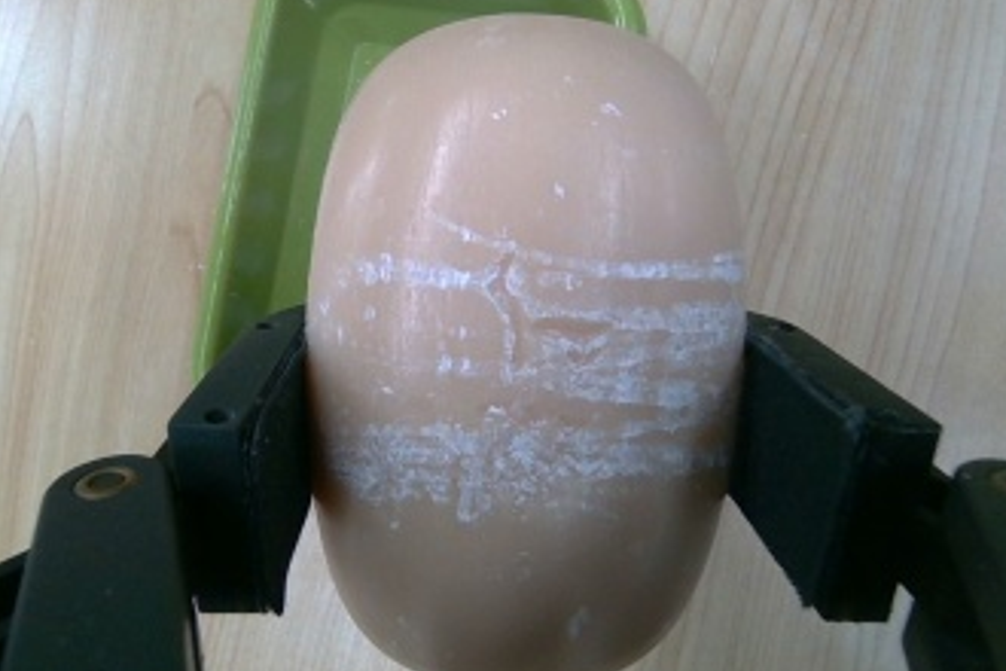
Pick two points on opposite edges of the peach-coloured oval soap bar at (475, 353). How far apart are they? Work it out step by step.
Actual size ~ 5.1 cm
Edge pixels: (309, 353), (742, 353)
Apparent size = 742 - 309 = 433 px
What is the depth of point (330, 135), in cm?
17.9
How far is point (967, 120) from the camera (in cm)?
16.2
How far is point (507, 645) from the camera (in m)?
0.077
